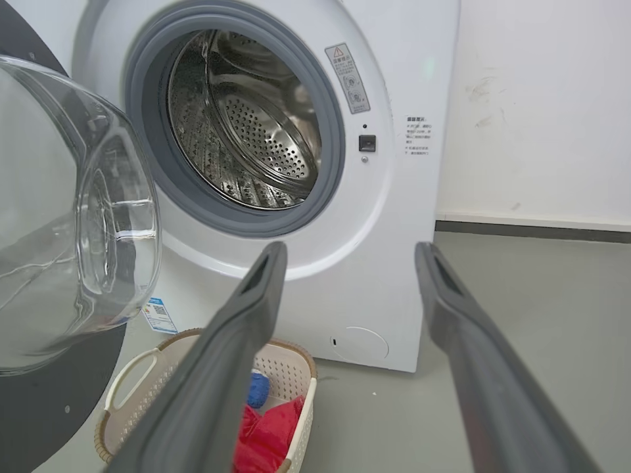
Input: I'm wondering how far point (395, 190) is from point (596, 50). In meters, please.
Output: They're about 0.760 m apart.
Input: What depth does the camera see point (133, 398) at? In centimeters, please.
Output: Maybe 54.2 cm.
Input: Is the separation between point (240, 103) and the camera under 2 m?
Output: Yep
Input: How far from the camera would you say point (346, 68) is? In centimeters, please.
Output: 38.5 cm, roughly.
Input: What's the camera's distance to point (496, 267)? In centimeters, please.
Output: About 90.4 cm from the camera.
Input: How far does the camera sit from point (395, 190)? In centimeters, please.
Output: About 42.9 cm from the camera.
